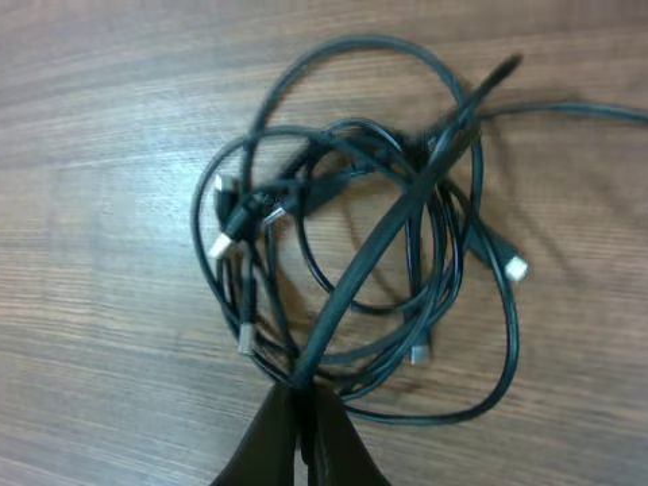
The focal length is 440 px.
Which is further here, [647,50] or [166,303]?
[166,303]

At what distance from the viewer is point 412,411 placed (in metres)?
0.189

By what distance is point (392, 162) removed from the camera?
7.62 inches

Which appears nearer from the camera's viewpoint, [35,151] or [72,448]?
[72,448]

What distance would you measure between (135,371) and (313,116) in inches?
6.55

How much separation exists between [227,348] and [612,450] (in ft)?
0.542

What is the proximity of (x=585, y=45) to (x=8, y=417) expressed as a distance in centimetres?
36.6

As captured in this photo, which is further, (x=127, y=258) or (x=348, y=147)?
(x=127, y=258)

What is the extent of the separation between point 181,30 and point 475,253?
0.646 feet

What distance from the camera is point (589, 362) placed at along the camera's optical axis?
0.169m

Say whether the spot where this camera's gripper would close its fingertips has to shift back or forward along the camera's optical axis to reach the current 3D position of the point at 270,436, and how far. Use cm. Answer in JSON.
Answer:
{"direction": "back", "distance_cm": 2.7}

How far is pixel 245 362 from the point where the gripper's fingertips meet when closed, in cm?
12.7

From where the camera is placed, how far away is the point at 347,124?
0.203m

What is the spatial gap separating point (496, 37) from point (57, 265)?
26.6 cm

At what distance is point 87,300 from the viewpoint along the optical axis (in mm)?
249

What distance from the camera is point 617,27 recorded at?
0.173 meters

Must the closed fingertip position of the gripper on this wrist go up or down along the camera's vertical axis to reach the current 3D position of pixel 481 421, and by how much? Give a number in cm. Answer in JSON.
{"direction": "down", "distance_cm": 3.8}

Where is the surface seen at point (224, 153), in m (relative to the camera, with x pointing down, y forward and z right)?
(-0.047, 0.225, -0.052)

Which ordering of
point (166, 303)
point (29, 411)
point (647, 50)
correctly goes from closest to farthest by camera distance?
point (647, 50) < point (166, 303) < point (29, 411)

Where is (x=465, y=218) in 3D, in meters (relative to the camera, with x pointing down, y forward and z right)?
(-0.010, 0.180, 0.057)

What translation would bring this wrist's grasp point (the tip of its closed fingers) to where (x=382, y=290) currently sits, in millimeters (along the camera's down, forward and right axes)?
(-14, 101, 30)

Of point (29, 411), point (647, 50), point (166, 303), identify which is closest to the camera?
point (647, 50)

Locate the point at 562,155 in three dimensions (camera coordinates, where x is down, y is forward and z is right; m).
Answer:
(-0.034, 0.177, 0.094)

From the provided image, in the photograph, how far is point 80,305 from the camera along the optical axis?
251 millimetres

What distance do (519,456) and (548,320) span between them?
5.5 cm

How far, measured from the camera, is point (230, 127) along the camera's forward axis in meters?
0.226

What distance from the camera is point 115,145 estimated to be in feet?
0.821
